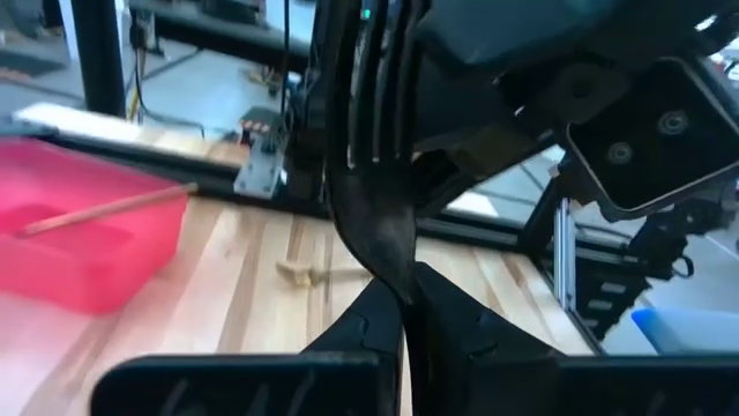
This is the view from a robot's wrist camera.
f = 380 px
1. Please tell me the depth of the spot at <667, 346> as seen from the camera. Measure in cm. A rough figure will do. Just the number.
60
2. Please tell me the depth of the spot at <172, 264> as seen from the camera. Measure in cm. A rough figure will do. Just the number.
37
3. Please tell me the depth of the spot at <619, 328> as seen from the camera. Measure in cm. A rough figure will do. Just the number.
65
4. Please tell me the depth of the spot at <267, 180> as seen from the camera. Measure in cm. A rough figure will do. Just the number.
51
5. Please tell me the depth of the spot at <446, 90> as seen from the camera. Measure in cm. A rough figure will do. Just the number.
10
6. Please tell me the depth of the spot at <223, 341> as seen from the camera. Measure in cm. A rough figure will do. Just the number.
32
